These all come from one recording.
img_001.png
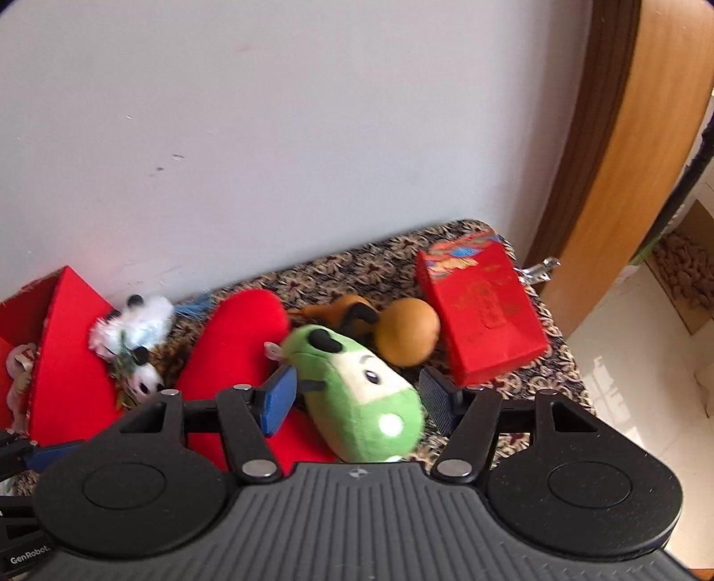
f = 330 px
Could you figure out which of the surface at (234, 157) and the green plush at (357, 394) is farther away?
the surface at (234, 157)
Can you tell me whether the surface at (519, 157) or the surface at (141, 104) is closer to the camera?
the surface at (141, 104)
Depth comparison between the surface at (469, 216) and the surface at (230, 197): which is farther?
the surface at (469, 216)
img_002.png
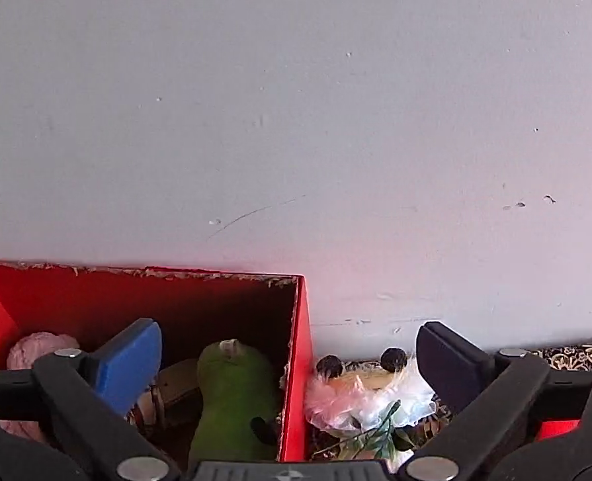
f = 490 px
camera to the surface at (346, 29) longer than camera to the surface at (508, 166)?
no
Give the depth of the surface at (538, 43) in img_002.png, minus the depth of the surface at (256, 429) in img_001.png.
16.3 centimeters
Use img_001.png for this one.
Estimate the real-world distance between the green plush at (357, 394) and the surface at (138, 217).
28.4 centimeters
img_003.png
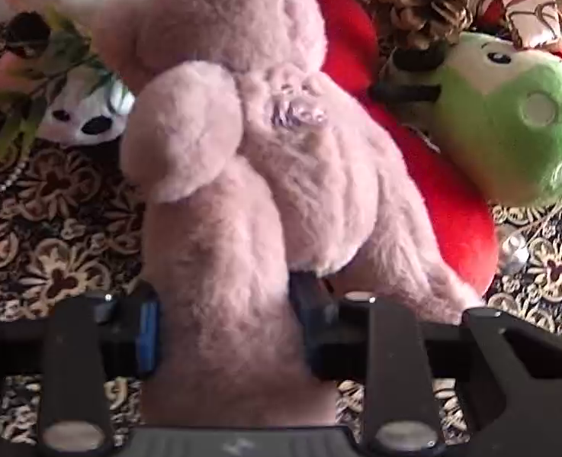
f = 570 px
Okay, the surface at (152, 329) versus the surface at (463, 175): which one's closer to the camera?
the surface at (152, 329)
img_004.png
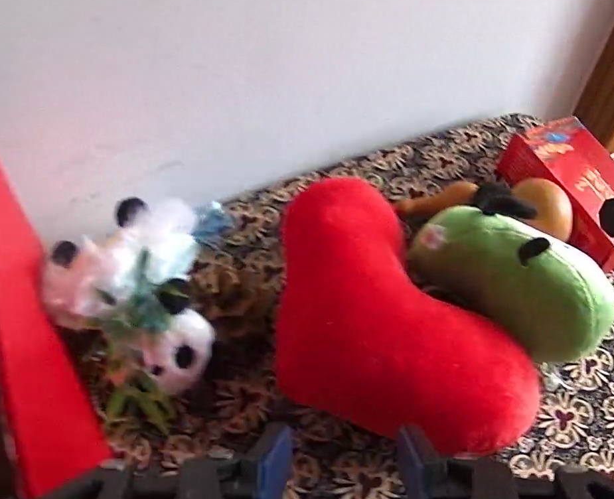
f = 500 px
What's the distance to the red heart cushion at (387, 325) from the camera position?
24.1 centimeters
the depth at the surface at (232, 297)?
32.7 centimeters
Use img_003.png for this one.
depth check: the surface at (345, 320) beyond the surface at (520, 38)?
no
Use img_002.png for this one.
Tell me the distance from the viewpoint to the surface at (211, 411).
33.8 centimeters
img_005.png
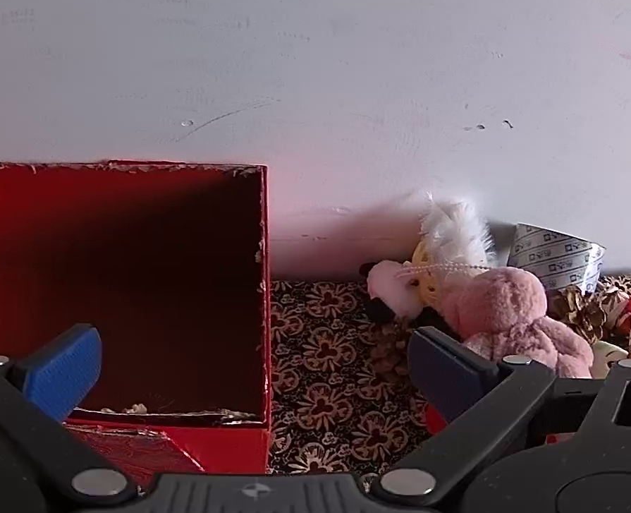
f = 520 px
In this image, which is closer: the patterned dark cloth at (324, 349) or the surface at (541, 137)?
the surface at (541, 137)
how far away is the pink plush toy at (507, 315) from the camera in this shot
33.2 centimeters
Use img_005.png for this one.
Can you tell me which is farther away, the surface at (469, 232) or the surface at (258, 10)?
the surface at (469, 232)
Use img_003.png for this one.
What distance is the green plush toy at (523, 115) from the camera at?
22.5 centimeters
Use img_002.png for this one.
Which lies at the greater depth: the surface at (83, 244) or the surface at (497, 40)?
the surface at (83, 244)
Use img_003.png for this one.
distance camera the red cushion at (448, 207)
24.9 centimeters
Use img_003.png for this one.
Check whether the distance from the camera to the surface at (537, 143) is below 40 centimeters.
yes
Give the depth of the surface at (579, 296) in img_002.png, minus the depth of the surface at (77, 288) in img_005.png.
-6.2 centimeters
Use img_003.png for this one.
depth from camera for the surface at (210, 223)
11.4 centimeters
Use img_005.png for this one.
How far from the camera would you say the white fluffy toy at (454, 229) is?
39.7 centimeters
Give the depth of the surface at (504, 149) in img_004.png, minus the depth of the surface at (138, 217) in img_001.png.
16.6 centimeters
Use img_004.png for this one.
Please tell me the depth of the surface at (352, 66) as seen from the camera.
37.0 centimeters
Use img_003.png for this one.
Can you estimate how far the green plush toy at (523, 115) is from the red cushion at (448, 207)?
5.3 centimeters
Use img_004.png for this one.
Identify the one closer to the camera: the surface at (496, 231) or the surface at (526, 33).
the surface at (496, 231)
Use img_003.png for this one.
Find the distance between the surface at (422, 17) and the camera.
24.8 centimeters
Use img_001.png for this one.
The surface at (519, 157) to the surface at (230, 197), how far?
34.3 centimeters
